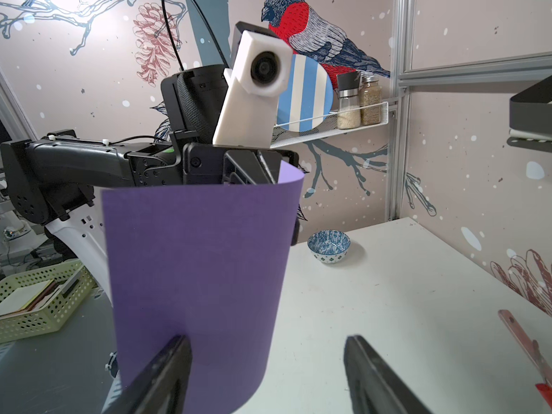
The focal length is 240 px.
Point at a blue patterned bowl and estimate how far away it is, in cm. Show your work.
Location: (329, 243)
Edge pixels: (308, 246), (349, 246)
Size in pixels = 349 - 308 = 41 px
Real size: about 11.6 cm
Depth = focal length * real size / size in pixels = 240 * 11.6 / 41 = 67.9 cm
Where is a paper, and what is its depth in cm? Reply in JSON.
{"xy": [199, 241], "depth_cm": 7.5}
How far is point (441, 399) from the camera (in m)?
0.375
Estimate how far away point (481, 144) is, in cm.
54.6
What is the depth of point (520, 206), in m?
0.494
